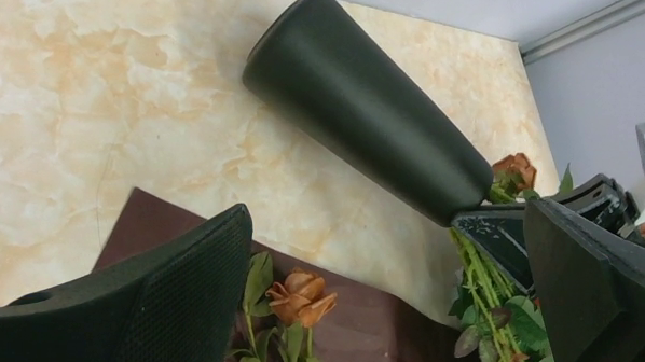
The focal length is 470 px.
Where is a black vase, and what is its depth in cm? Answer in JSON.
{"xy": [320, 72], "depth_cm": 33.8}
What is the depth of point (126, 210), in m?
0.297
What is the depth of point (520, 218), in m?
0.360
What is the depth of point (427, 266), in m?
0.489
